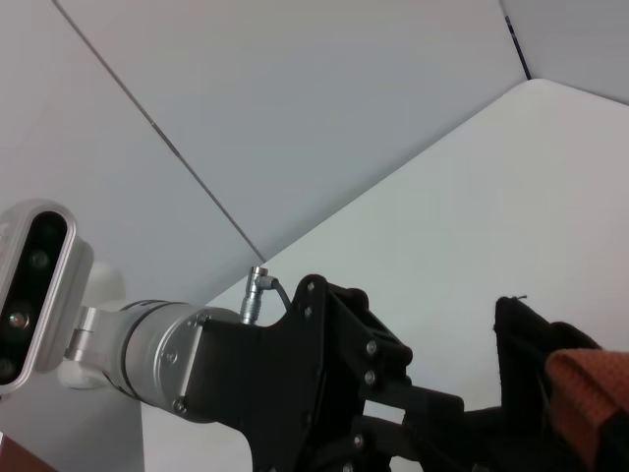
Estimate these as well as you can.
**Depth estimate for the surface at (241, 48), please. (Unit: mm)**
About 625 mm.

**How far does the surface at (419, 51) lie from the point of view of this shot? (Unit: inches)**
I'd say 27 in.

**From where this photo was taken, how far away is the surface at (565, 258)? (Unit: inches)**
The camera is 19 in from the surface at (565, 258).

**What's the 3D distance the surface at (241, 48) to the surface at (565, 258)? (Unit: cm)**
Approximately 38 cm.

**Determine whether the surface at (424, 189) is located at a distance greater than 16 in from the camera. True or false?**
true

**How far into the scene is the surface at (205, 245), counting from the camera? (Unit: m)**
It's about 0.71 m away.

